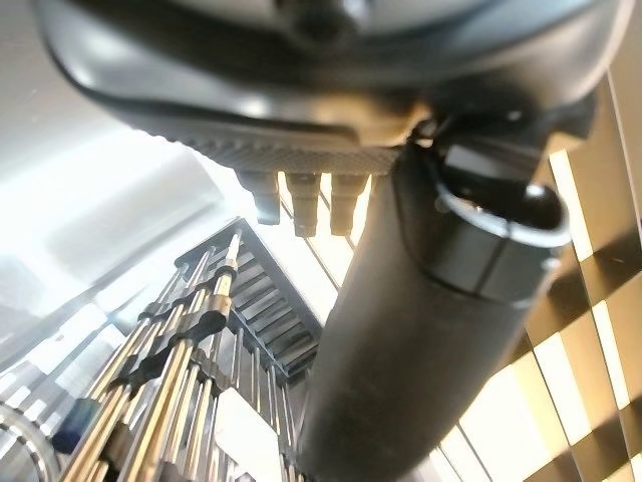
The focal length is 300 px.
(1) From the viewpoint of this shot, is point <246, 465> under 100 millimetres away? Format: JSON
Solution: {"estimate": false}
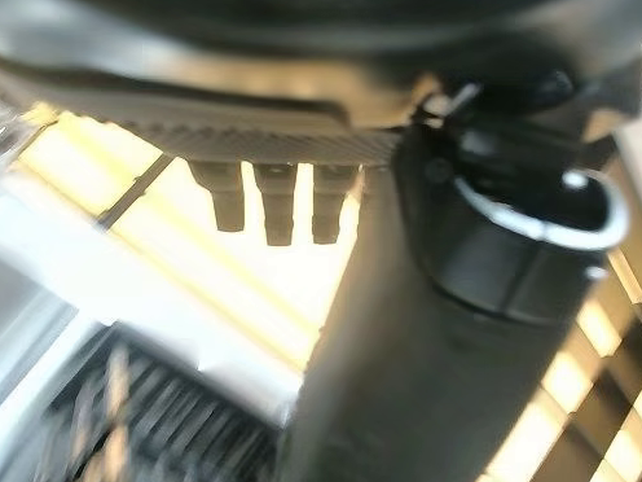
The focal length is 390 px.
(2) From the viewpoint of this shot, is point <523, 399> under 100 millimetres away? Format: JSON
Solution: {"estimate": true}
